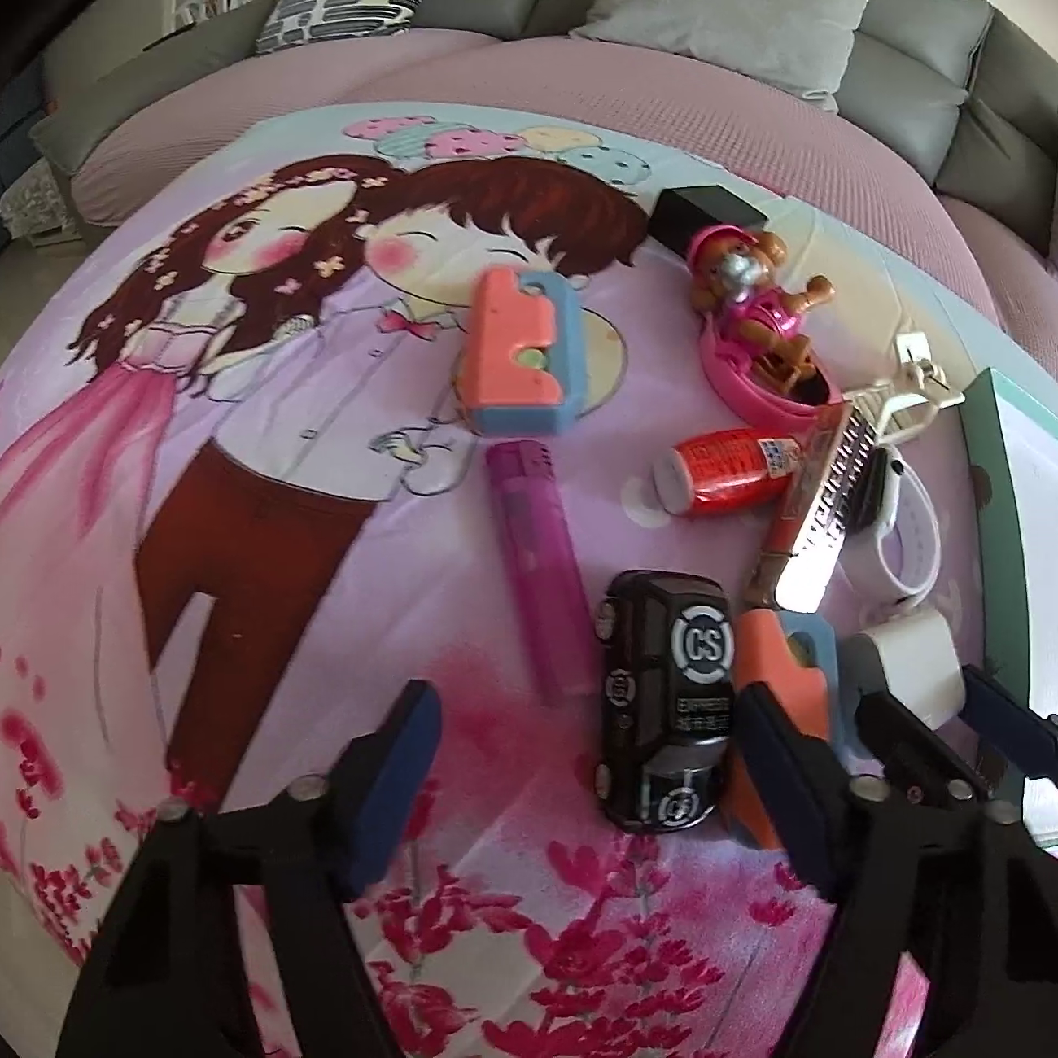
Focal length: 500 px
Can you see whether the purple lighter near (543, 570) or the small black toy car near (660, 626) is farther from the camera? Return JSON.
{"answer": "purple lighter"}

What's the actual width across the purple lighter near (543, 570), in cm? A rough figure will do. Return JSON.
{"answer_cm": 2}

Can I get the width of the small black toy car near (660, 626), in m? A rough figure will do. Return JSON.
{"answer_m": 0.03}

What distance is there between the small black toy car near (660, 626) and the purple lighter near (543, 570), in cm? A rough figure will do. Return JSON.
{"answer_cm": 4}

